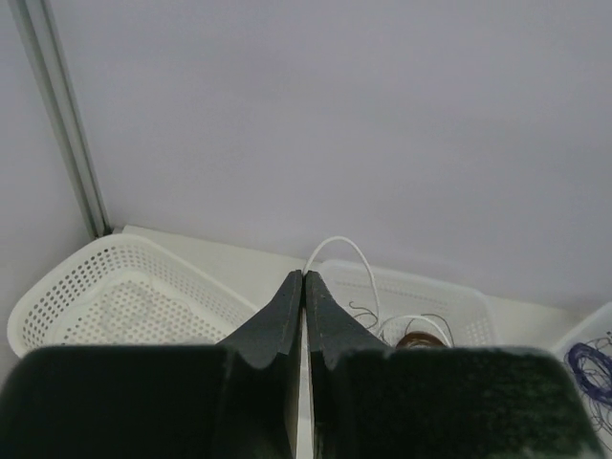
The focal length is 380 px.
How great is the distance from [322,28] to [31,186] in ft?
1.461

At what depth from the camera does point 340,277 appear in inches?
27.36

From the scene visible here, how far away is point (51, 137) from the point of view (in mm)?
537

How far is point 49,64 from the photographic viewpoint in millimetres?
474

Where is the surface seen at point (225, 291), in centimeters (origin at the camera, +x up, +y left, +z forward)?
(-9.1, 13.6, 61.5)

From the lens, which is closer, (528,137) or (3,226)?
(3,226)

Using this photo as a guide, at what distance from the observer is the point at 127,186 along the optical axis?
66.4 cm

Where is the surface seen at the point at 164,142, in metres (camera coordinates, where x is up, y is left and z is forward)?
(0.145, 0.222, 0.580)

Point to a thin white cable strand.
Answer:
(357, 249)

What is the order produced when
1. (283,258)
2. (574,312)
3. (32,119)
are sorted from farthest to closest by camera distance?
(574,312) > (283,258) > (32,119)

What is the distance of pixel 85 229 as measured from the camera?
0.709m

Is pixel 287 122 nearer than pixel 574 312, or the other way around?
pixel 287 122

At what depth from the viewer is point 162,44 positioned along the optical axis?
463 mm

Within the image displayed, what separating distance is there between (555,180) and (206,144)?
0.553 meters

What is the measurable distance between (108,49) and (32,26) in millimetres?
80

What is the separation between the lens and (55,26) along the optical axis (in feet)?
1.488

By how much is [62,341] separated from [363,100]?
22.93 inches

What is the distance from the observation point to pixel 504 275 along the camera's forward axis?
799mm
